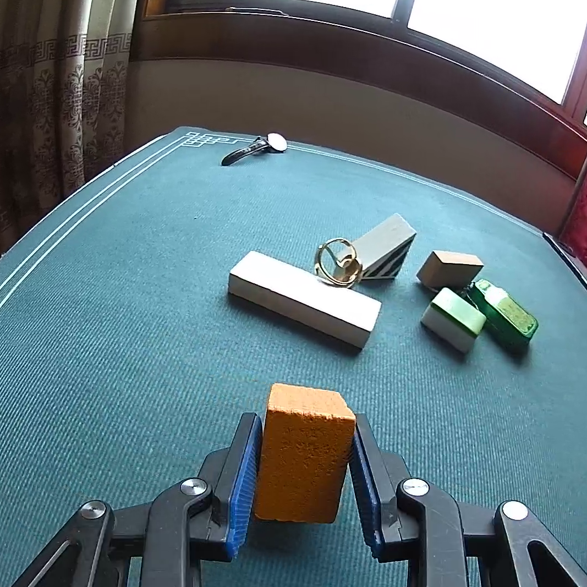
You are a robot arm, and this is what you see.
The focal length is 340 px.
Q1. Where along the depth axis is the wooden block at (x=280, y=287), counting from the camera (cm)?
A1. 19.6 centimeters.

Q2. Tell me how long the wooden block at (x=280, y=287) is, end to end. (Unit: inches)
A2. 3.5 inches.

